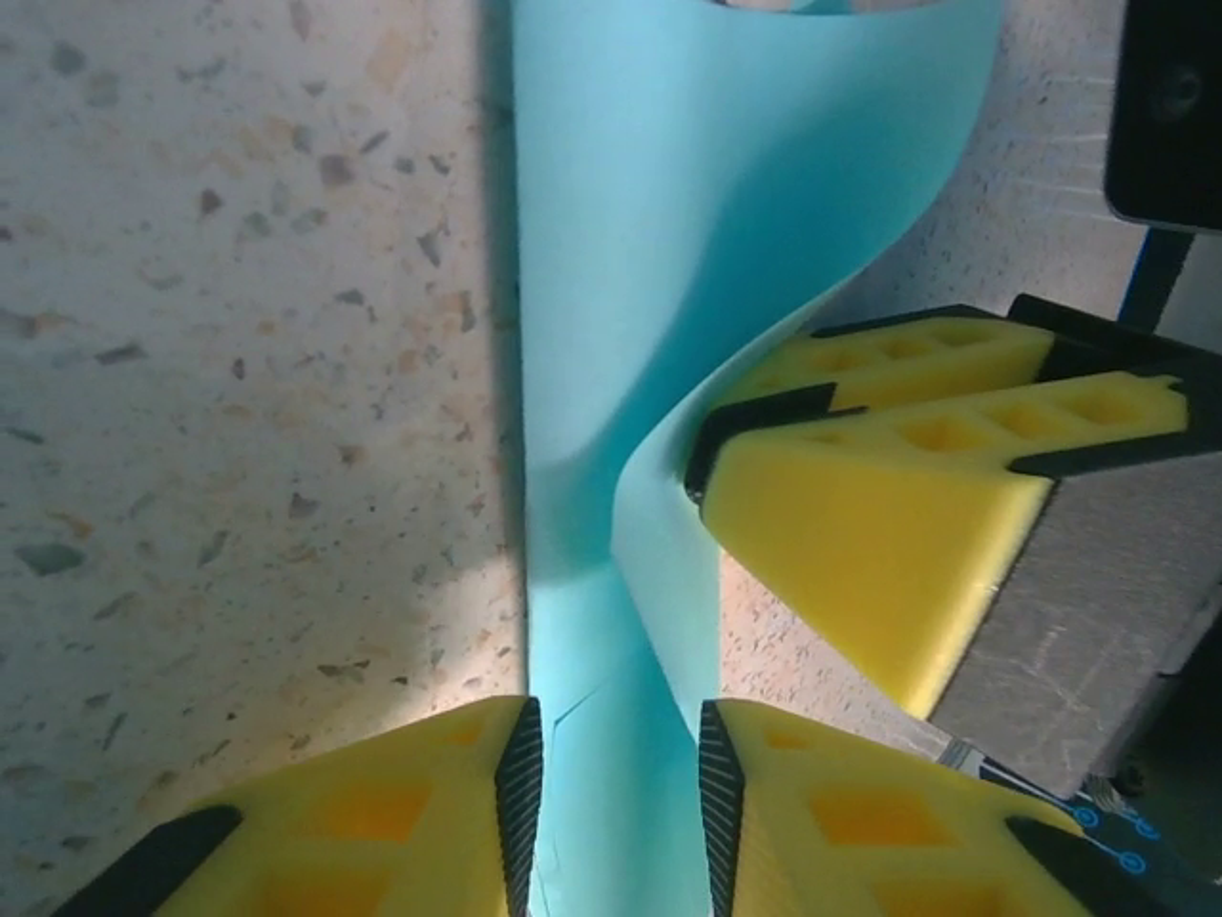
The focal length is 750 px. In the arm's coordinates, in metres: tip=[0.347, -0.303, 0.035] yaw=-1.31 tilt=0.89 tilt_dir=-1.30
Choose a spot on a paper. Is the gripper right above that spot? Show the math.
Paper: at (718, 157)
Spot straight below the gripper: (496, 651)
Offset right in the image ≈ 0.043 m
Offset up in the image ≈ 0.063 m
Image right, in the arm's axes = (cos(yaw), sin(yaw)) = (cos(-1.31), sin(-1.31)) = (0.258, -0.966)
Image up, in the arm's axes = (-sin(yaw), cos(yaw)) = (0.966, 0.258)
Move = offset right * image right + offset up * image up = 0.043 * (0.258, -0.966) + 0.063 * (0.966, 0.258) = (0.072, -0.025) m
Target = tip + move = (0.347, -0.303) + (0.072, -0.025) = (0.419, -0.328) m
Distance to move = sqrt(0.072^2 + (-0.025)^2) = 0.076 m
Lined up (within 0.02 m)? 0.076 >= 0.02, so no
